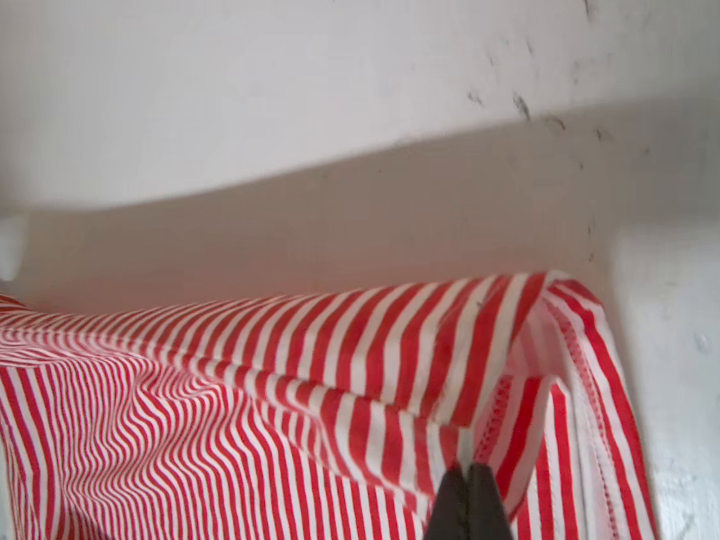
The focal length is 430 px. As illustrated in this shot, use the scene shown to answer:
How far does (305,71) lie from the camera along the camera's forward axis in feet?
0.671

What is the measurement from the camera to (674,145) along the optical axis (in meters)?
0.113

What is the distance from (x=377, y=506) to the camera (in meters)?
0.210

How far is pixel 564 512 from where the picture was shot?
5.96 inches

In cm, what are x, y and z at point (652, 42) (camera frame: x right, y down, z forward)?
(9.0, -6.7, 11.4)

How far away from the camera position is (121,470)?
34.3 centimetres

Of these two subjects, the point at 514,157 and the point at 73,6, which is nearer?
the point at 514,157

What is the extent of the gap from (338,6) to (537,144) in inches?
4.24

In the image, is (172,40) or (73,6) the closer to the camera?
(172,40)

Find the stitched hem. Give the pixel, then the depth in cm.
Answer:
(602, 435), 13.8 cm

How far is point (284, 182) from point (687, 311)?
179mm

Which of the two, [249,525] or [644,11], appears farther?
[249,525]

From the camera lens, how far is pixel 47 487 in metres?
0.417

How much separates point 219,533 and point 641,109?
0.304 meters

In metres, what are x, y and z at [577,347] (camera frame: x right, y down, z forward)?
(0.076, 0.026, 0.138)

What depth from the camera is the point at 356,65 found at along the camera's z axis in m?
0.186

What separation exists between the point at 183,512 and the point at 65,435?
0.439 feet

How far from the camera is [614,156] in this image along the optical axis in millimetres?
125
